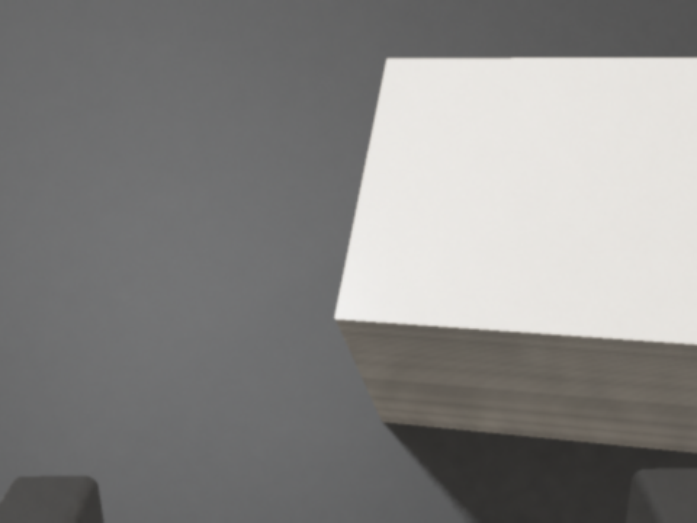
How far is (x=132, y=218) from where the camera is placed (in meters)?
0.189

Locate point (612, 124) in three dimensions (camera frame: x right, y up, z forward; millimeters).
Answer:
(40, 21, 125)

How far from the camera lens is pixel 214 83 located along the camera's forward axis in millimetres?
207

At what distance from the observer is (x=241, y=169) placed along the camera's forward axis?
19.1 cm

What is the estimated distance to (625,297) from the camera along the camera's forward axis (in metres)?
0.110

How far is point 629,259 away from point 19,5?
19.5 cm

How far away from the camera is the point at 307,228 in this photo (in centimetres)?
17.9

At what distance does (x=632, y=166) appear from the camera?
121 mm

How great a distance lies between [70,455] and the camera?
162 millimetres

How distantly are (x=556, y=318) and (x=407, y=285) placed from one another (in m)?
0.021

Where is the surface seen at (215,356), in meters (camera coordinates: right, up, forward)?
(-0.027, -0.019, 0.167)

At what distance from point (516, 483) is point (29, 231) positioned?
0.123 metres

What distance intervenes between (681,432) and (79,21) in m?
0.185

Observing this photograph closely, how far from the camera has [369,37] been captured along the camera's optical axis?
205mm

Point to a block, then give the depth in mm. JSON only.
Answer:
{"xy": [571, 250], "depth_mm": 116}
